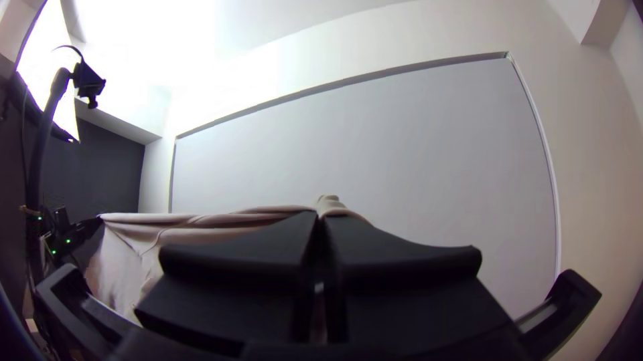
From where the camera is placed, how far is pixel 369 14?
789 mm

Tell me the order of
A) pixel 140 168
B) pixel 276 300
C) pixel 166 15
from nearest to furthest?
1. pixel 276 300
2. pixel 166 15
3. pixel 140 168

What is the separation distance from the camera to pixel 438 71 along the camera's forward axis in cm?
61.6

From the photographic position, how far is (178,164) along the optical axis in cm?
100.8

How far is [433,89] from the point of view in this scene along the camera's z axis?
1.994 feet

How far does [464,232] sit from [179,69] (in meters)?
1.523

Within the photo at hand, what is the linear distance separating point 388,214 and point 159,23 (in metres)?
1.465

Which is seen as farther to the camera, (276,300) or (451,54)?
(451,54)

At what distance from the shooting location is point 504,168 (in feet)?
1.543

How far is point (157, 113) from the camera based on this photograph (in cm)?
125.2

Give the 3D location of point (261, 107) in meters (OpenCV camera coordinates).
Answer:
(-0.232, -0.175, 0.852)

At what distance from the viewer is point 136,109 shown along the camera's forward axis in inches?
46.08

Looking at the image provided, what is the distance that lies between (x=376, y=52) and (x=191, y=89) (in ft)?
3.284

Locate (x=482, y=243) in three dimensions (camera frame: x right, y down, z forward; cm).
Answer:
(40.7, 23.0, 44.6)

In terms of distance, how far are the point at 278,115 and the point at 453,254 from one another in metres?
0.802

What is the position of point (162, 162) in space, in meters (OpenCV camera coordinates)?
(-0.956, 0.056, 1.138)

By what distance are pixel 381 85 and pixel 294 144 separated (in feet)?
1.096

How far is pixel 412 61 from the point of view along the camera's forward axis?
66.7 centimetres

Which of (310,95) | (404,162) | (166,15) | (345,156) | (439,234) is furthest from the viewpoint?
(166,15)

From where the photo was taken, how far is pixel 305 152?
0.718m

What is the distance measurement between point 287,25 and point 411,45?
0.533 metres

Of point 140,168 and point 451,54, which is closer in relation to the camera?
point 451,54
